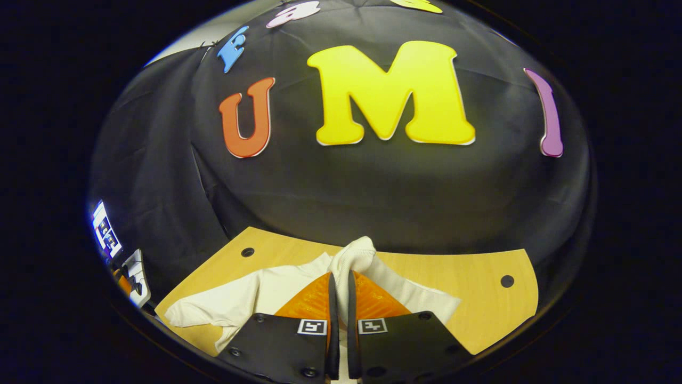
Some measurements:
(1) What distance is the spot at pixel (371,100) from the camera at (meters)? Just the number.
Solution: 0.313
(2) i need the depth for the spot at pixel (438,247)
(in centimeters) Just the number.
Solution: 43.1
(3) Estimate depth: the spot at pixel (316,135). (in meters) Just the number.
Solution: 0.403
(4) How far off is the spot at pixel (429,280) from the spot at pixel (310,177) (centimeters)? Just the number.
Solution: 45.9
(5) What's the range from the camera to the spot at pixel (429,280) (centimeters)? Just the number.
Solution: 35.5
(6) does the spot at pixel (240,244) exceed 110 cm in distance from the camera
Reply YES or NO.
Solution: NO
